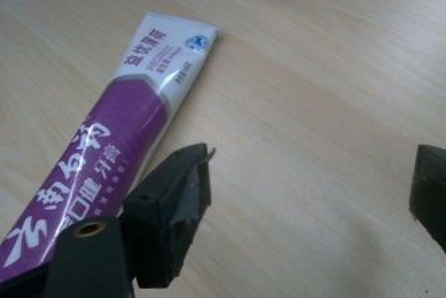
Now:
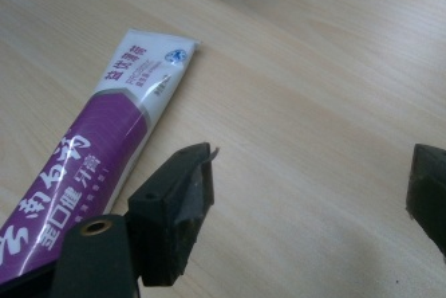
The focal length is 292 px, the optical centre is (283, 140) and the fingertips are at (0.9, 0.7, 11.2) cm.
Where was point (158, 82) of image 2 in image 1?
[179, 69]
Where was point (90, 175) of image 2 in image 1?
[110, 165]
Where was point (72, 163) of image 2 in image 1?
[92, 152]
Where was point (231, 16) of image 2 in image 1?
[253, 3]
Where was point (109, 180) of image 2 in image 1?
[128, 172]
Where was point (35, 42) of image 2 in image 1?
[50, 21]
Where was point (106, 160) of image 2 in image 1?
[126, 151]
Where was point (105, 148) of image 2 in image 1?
[124, 137]
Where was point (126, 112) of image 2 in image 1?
[146, 99]
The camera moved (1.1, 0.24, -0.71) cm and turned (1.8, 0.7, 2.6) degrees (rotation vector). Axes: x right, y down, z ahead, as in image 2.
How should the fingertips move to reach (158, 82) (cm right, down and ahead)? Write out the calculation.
Match in image 1: (179, 69)
Lens distortion: small
With the camera's turn undone = (179, 69) rotated by (-1.8, -0.7, -2.6) degrees = (173, 83)
Shift in x = 173 - 158 = 15 px
Pixels from centre = 173 - 283 = -110 px
Depth = (focal length * move right - pixels from centre * move ahead) / shift = (292 * 1.1 - (-110) * (-0.71)) / 15 = (321.2 - 78.1) / 15 = 243.1 / 15 = 16.2 cm
Right of the camera = (x - centre x) * depth / focal length = (158 - 283) * 16.2 / 292 = -6.9 cm
Down from the camera = (y - centre y) * depth / focal length = (82 - 140) * 16.2 / 292 = -3.2 cm
Offset = (right, down, depth) - fingertips = (-6.9, -3.2, 16.2) - (0.9, 0.7, 11.2) = (-7.8, -3.9, 5.0) cm
Between the fingers? no
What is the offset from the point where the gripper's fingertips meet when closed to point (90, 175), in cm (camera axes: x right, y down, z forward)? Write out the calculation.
Match in image 1: (110, 165)
Lens distortion: small
With the camera's turn undone = (110, 165) rotated by (-1.8, -0.7, -2.6) degrees = (106, 182)
Shift in x = 106 - 90 = 16 px
Pixels from centre = 106 - 283 = -177 px
Depth = (focal length * move right - pixels from centre * move ahead) / shift = (292 * 1.1 - (-177) * (-0.71)) / 16 = (321.2 - 125.67) / 16 = 195.53 / 16 = 12.2 cm
Right of the camera = (x - centre x) * depth / focal length = (90 - 283) * 12.2 / 292 = -8.1 cm
Down from the camera = (y - centre y) * depth / focal length = (175 - 140) * 12.2 / 292 = 1.5 cm
Offset = (right, down, depth) - fingertips = (-8.1, 1.5, 12.2) - (0.9, 0.7, 11.2) = (-9.0, 0.8, 1.0) cm
Between the fingers? no
